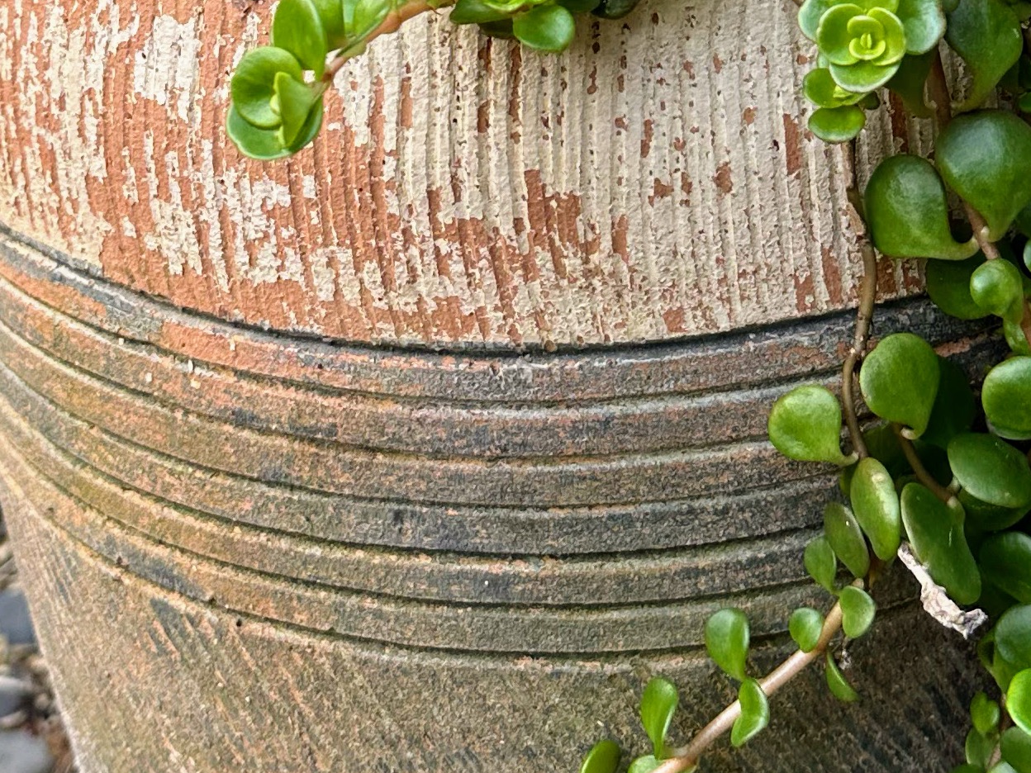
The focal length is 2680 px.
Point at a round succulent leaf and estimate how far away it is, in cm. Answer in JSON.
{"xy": [992, 165], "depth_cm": 50.4}
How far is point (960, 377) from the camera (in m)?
0.534
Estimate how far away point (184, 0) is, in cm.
53.2
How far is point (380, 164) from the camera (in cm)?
51.3
